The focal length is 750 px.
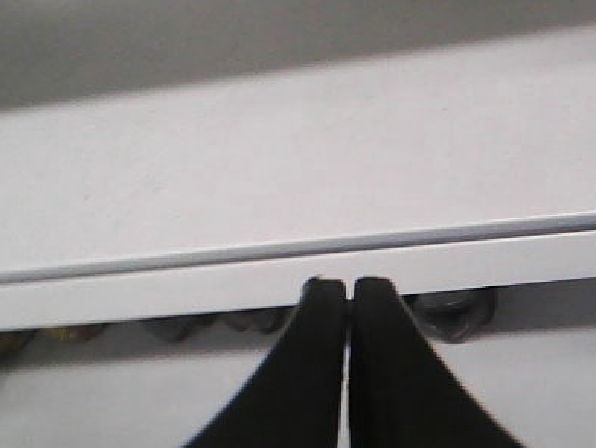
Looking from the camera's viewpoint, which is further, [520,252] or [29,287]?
[29,287]

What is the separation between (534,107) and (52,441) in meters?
0.552

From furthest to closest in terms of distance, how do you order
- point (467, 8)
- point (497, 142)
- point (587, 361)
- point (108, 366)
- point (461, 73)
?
1. point (108, 366)
2. point (587, 361)
3. point (467, 8)
4. point (461, 73)
5. point (497, 142)

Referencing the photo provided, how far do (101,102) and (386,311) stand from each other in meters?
0.453

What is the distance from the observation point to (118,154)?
0.479 m

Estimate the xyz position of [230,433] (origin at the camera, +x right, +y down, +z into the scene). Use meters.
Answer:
(-0.006, 0.020, 0.077)

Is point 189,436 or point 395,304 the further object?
point 189,436

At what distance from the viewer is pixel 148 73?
1.731 feet

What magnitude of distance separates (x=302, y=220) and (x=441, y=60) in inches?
5.34

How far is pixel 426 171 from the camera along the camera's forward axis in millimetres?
387

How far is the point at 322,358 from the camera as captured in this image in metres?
0.092

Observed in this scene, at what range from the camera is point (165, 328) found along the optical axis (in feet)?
2.434

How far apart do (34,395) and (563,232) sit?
23.16 inches

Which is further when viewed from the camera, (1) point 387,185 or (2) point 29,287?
(2) point 29,287

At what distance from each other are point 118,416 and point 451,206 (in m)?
0.469

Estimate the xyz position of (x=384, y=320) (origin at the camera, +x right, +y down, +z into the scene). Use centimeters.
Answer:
(1.2, 1.3, 10.1)

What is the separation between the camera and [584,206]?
1.123 feet

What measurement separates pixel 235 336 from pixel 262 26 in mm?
329

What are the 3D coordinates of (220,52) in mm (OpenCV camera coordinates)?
(-54, -119, 519)

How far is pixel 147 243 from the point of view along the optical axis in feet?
1.375

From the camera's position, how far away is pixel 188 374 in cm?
73.1

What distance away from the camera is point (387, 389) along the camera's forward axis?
0.281 ft

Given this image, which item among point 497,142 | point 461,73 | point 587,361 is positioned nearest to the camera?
point 497,142
